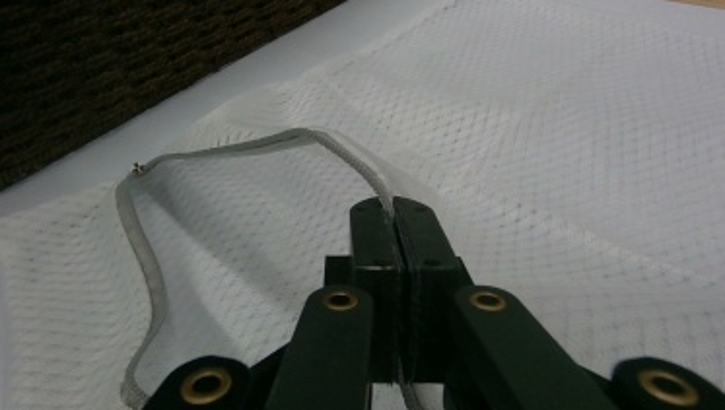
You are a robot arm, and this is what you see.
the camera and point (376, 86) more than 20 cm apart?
yes
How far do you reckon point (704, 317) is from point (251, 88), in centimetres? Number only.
26
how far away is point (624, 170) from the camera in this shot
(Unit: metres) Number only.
0.20
